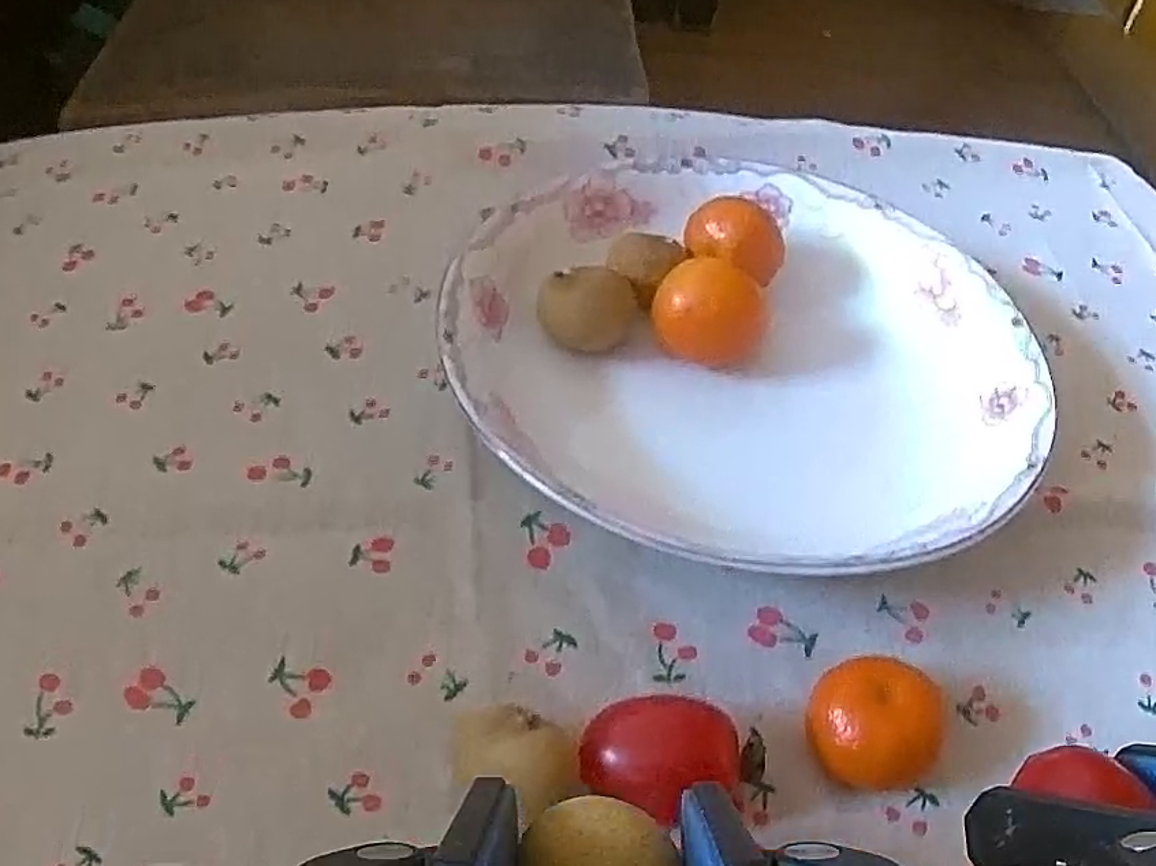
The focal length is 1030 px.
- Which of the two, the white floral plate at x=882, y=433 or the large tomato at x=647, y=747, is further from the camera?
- Out of the white floral plate at x=882, y=433 and the large tomato at x=647, y=747, the one further from the camera is the white floral plate.
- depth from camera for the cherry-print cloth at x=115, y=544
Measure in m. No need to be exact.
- Seen from the camera, the cherry-print cloth at x=115, y=544 lies at a depth of 0.26 meters.
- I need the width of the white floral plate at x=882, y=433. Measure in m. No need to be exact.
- The true width of the white floral plate at x=882, y=433 is 0.18 meters.
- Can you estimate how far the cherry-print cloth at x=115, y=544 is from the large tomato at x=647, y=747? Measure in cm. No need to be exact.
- Measured in 3D, the distance from the large tomato at x=647, y=747 to the cherry-print cloth at x=115, y=544 is 16 centimeters.
